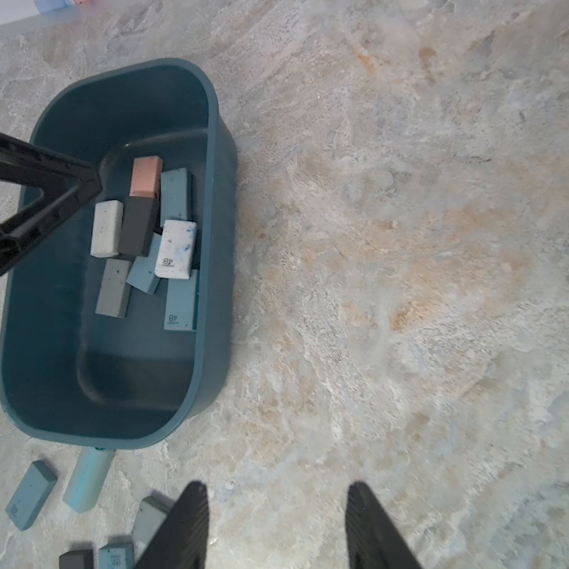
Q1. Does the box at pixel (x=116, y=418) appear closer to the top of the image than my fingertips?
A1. yes

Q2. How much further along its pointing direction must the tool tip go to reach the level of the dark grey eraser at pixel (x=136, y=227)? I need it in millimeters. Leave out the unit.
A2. 226

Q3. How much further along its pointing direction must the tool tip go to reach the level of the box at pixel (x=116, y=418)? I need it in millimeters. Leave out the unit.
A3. 145

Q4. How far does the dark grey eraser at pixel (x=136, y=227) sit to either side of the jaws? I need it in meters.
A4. left: 0.117

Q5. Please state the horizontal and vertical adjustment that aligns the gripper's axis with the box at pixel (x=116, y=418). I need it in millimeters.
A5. left: 122 / down: 115

